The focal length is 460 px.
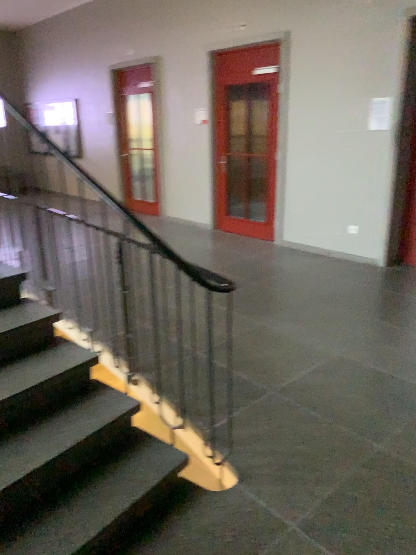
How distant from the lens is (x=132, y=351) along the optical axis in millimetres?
3086

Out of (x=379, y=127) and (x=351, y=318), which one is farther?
(x=379, y=127)

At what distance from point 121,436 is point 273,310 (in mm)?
2053

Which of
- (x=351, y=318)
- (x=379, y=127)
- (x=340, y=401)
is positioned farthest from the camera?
(x=379, y=127)

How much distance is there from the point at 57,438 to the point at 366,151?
14.1 ft

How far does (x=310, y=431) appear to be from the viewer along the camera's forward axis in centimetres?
237

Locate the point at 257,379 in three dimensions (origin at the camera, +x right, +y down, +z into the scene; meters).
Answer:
(0.31, 0.64, 2.86)

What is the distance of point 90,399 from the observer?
7.26 ft

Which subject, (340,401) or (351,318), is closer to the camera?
(340,401)

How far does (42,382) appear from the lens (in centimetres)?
201

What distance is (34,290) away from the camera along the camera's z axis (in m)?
4.05

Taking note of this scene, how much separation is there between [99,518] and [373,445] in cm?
134

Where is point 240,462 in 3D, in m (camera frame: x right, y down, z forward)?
(0.15, 0.87, 2.17)

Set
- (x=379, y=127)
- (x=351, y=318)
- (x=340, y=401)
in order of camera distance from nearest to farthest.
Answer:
(x=340, y=401), (x=351, y=318), (x=379, y=127)

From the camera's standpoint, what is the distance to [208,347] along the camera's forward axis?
8.50 feet

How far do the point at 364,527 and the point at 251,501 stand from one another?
0.45m

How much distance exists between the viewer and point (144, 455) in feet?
6.62

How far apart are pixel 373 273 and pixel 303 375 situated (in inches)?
87.9

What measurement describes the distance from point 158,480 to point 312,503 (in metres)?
0.65

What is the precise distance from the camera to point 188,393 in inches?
106

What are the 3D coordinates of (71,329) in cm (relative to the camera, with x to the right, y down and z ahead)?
(-110, 42, 369)

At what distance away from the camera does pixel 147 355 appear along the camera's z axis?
3.10m
